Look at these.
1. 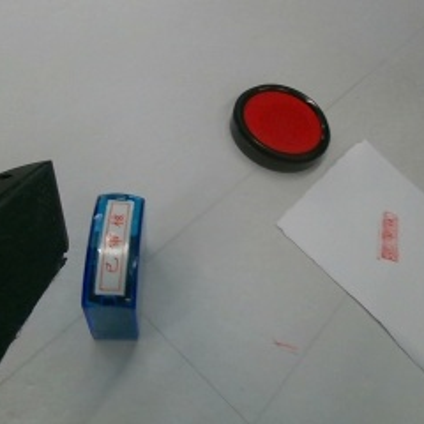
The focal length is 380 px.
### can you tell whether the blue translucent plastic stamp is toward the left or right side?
left

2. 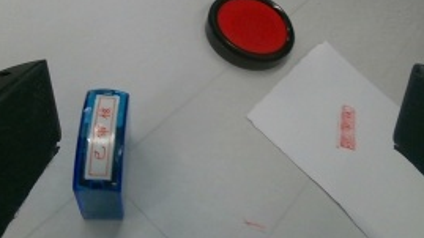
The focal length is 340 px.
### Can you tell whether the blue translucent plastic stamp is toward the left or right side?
left

